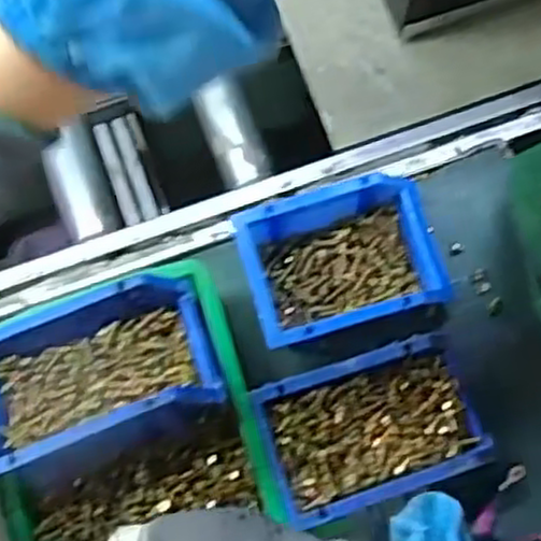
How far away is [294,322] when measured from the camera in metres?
0.619

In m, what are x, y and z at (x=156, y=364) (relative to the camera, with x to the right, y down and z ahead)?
(-0.081, 0.067, 0.559)

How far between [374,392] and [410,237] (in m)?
0.130

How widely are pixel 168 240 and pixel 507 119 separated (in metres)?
0.321

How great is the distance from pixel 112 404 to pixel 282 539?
0.206 metres

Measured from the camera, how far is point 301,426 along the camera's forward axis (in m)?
0.558

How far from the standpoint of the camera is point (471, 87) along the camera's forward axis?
2.275 feet

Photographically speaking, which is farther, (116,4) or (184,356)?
(184,356)

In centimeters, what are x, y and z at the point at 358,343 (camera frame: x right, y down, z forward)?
(7.1, 5.9, 61.7)

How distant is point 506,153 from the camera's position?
0.661 metres

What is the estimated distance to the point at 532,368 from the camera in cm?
60.6

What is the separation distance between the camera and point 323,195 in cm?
58.6

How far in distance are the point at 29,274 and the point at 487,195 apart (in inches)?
15.44

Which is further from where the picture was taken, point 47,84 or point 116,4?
point 47,84

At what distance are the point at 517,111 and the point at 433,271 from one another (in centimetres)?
18.7

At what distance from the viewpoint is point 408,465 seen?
0.549 metres

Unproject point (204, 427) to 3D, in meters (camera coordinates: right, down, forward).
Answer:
(-0.047, 0.115, 0.569)

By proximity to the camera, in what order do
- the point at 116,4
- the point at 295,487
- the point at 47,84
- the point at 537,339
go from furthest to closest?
the point at 537,339 > the point at 295,487 > the point at 47,84 > the point at 116,4

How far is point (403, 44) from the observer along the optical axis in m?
0.700

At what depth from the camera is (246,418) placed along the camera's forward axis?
1.773 ft

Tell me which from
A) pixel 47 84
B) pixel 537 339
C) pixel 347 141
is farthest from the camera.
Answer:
pixel 347 141

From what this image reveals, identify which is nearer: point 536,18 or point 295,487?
point 295,487

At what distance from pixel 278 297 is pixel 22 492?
23.5 centimetres
